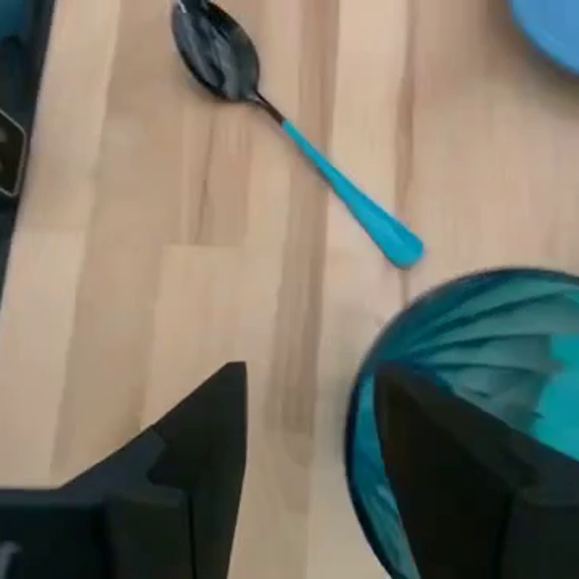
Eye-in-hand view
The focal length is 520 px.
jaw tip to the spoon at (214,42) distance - 23 cm
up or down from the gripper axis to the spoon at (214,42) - up
